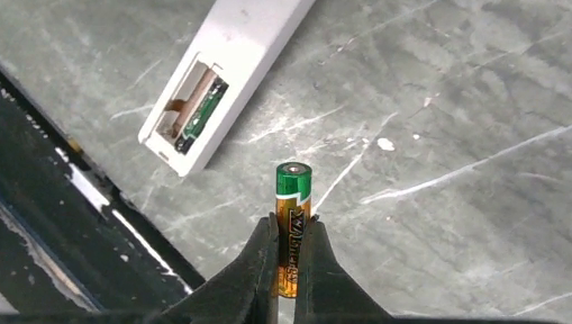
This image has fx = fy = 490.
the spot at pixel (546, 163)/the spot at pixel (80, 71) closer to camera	The spot at pixel (546, 163).
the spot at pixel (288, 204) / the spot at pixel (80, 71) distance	205 mm.
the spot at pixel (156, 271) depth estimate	302 mm.
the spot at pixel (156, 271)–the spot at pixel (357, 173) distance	141 mm.
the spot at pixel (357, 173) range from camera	248 mm.
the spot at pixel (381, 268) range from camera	253 mm.
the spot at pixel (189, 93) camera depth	260 mm.
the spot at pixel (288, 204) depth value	142 mm.
